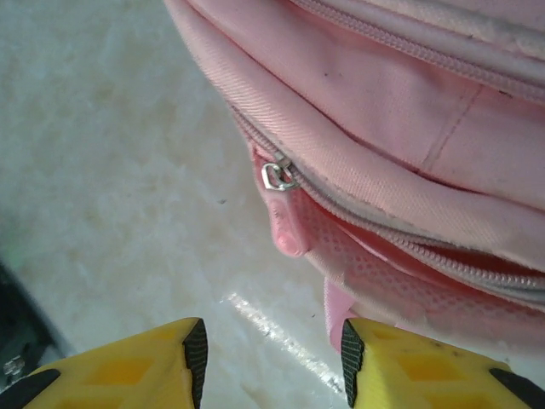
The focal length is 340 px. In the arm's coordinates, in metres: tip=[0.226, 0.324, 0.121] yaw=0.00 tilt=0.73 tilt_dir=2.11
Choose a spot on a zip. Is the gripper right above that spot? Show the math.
Zip: pixel (464, 68)
Going straight down, the gripper lands at: (352, 298)
Error right in the picture ≈ 0.052 m
Error up in the picture ≈ 0.067 m
Picture right, in the arm's axes = (cos(yaw), sin(yaw)) = (cos(0.00), sin(0.00)) = (1.000, 0.000)
Picture up, in the arm's axes = (-sin(yaw), cos(yaw)) = (0.000, 1.000)
Move = error right · picture right + error up · picture up = 0.052 · (1.000, 0.000) + 0.067 · (0.000, 1.000) = (0.052, 0.067) m
Goal = tip + move = (0.226, 0.324) + (0.052, 0.067) = (0.278, 0.391) m
Length of the move = √(0.052² + 0.067²) = 0.085 m
Lined up (within 0.02 m)? 0.085 ≥ 0.02, so no
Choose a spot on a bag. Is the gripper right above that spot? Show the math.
Bag: pixel (388, 115)
Going straight down, the gripper lands at: (352, 298)
Error right in the picture ≈ 0.034 m
Error up in the picture ≈ 0.058 m
Picture right, in the arm's axes = (cos(yaw), sin(yaw)) = (cos(0.00), sin(0.00)) = (1.000, 0.000)
Picture up, in the arm's axes = (-sin(yaw), cos(yaw)) = (0.000, 1.000)
Move = error right · picture right + error up · picture up = 0.034 · (1.000, 0.000) + 0.058 · (0.000, 1.000) = (0.034, 0.058) m
Goal = tip + move = (0.226, 0.324) + (0.034, 0.058) = (0.260, 0.382) m
Length of the move = √(0.034² + 0.058²) = 0.067 m
Lined up (within 0.02 m)? 0.067 ≥ 0.02, so no
